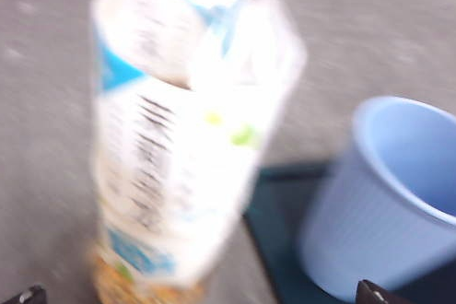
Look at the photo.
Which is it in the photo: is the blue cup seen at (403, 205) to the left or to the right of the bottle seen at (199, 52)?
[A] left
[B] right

B

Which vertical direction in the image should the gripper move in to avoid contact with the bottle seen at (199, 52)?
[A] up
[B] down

B

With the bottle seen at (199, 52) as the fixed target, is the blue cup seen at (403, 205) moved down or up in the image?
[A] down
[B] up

B

